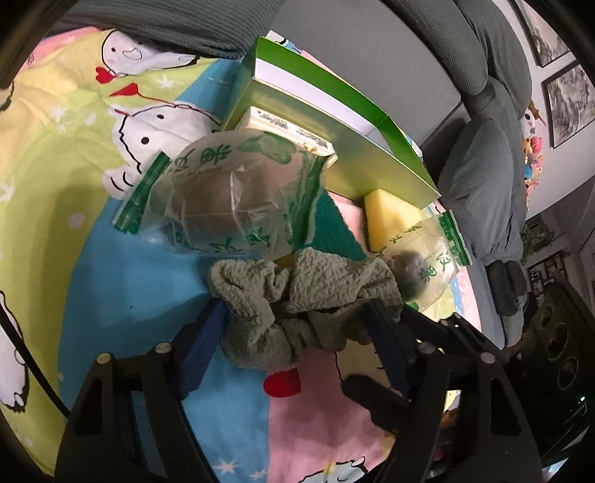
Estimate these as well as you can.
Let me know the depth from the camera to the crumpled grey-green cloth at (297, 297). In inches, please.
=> Approximately 4.3 inches.
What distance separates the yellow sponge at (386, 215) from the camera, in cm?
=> Approximately 22.0 centimeters.
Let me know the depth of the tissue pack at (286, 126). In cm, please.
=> Approximately 14.1 centimeters.
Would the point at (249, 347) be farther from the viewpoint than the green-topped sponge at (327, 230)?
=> No.
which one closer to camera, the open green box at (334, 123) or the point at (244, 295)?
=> The point at (244, 295).
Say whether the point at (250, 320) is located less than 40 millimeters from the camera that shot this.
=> No.
